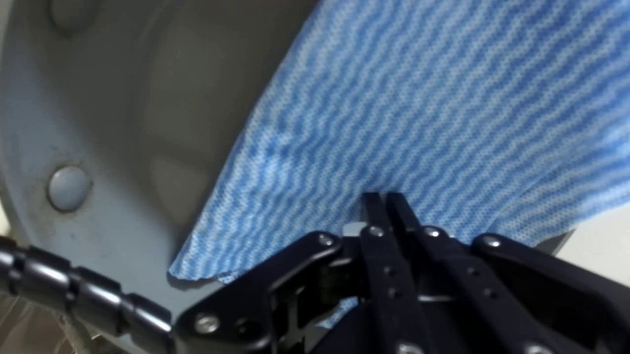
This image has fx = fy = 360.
Between the pan located at (x=109, y=117) and the rivet located at (x=69, y=189), the distance is 3 cm.
